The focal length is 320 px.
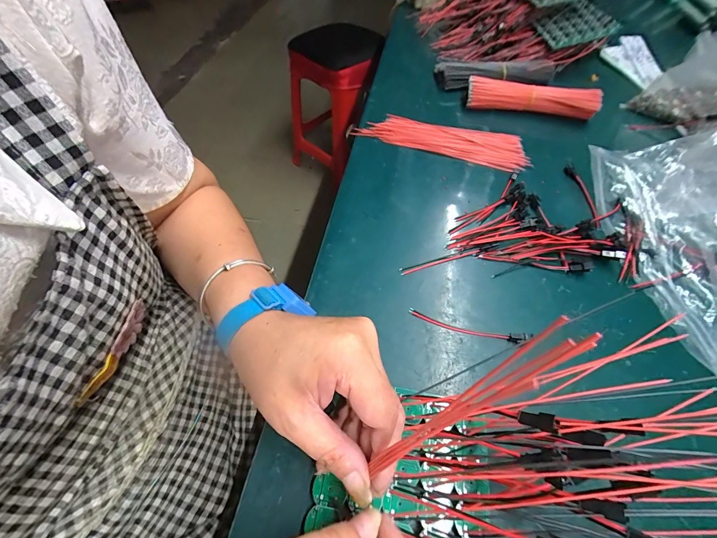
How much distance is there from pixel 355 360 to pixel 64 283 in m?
0.149

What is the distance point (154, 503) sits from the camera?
0.271 metres

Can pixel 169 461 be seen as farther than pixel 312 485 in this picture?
Yes

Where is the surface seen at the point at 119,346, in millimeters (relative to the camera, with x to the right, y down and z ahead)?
(-163, 53, 217)

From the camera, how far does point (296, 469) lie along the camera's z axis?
21.5cm

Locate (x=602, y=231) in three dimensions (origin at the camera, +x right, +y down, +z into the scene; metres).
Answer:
(0.265, -0.041, 0.346)

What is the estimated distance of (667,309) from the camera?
0.965ft

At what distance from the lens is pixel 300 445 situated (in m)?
0.172

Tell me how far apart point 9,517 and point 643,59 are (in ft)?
3.649

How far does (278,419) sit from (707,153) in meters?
0.536

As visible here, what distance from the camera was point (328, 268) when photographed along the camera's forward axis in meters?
0.300

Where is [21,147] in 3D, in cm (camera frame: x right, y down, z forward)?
(-15.4, -5.5, 14.6)

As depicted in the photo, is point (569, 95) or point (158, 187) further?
point (569, 95)

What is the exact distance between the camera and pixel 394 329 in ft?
0.883

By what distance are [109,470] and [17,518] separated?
0.047 metres

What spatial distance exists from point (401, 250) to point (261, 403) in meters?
0.198

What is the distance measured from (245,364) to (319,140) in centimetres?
159.0

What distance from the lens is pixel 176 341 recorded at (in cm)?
30.1

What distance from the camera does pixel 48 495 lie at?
21.3 centimetres

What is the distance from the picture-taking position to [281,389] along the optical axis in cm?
16.9

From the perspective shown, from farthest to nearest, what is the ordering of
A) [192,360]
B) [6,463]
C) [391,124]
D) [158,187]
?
1. [391,124]
2. [192,360]
3. [158,187]
4. [6,463]

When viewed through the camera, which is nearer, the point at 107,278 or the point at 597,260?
the point at 107,278

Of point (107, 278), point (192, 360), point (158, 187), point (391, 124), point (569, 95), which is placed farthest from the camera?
point (569, 95)
